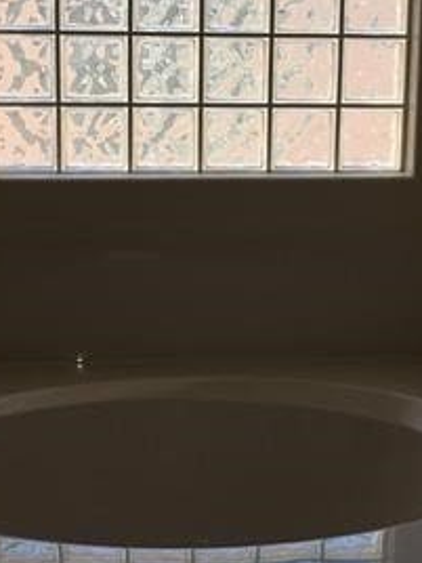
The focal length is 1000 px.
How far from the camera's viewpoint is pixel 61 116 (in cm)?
233

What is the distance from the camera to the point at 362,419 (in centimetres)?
225

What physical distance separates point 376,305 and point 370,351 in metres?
0.12

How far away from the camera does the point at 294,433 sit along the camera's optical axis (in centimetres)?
229

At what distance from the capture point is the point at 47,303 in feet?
7.82

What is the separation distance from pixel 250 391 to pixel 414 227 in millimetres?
562

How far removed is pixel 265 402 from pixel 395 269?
0.46 metres

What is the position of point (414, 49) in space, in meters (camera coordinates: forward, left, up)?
(2.34, -0.49, 0.55)

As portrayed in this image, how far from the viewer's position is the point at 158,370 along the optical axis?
2.38 m

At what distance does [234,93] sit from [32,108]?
0.48 metres

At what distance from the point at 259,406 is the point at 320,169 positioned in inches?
23.1

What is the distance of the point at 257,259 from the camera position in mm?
2410

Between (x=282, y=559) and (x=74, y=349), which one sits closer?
(x=282, y=559)

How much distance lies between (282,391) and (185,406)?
0.22 metres

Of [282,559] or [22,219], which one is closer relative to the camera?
[282,559]

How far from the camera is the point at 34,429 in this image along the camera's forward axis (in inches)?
87.7

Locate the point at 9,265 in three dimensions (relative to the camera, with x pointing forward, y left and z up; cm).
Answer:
(235, 47, 4)

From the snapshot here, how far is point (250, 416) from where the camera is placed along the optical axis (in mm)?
2307

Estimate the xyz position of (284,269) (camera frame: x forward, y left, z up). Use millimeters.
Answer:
(2423, -177, 29)

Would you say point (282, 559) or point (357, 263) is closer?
point (282, 559)

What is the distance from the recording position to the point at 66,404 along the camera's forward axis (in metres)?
2.26
